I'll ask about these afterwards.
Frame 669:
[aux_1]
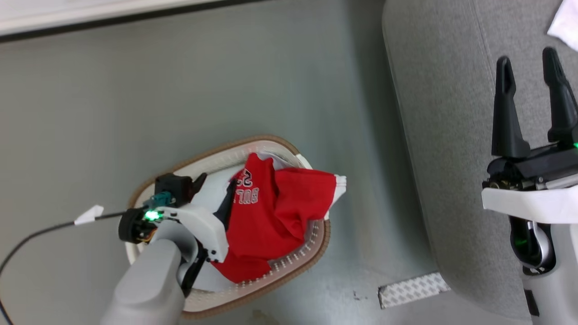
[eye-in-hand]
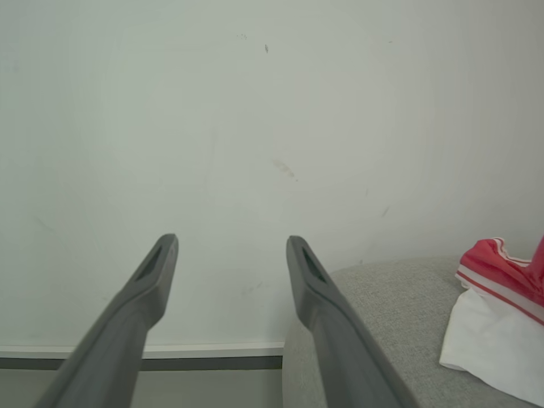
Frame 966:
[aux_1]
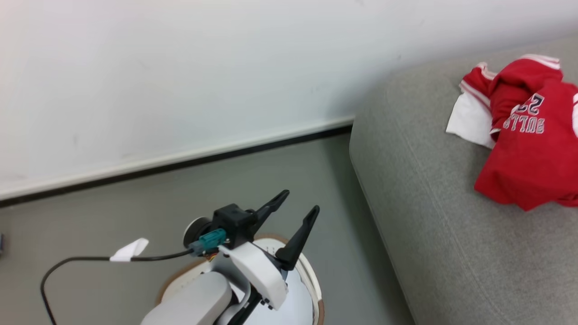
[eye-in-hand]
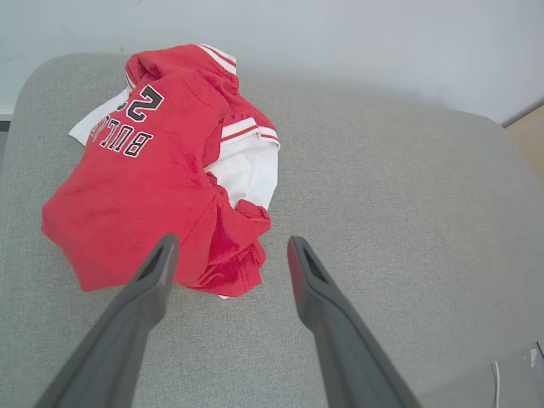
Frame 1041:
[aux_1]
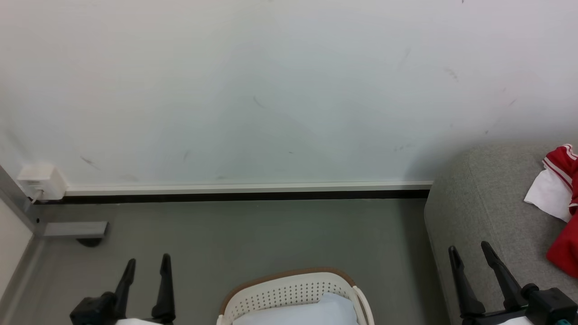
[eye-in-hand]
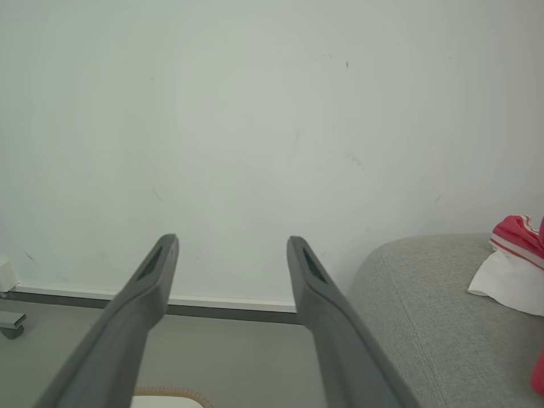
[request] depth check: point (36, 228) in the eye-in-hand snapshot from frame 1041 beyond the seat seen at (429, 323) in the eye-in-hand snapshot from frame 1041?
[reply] yes
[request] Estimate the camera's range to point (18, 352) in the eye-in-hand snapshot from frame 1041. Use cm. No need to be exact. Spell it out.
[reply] sixty-two centimetres
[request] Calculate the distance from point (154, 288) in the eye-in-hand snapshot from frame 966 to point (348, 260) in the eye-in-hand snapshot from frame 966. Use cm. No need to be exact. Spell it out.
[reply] twenty-nine centimetres
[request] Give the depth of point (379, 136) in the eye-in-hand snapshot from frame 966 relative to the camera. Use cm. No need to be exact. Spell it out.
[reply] forty-eight centimetres
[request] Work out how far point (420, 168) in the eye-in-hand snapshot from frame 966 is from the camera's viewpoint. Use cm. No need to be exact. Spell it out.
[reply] forty-eight centimetres
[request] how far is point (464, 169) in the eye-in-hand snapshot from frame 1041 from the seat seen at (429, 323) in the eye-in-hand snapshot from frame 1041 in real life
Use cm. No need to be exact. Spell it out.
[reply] thirty-six centimetres
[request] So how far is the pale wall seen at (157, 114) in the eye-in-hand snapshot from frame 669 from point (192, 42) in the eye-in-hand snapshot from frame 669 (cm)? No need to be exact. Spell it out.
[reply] eleven centimetres
